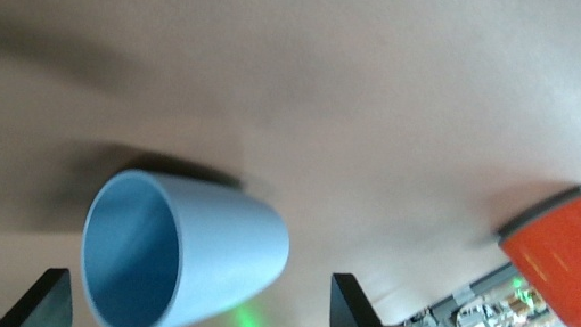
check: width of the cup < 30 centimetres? yes
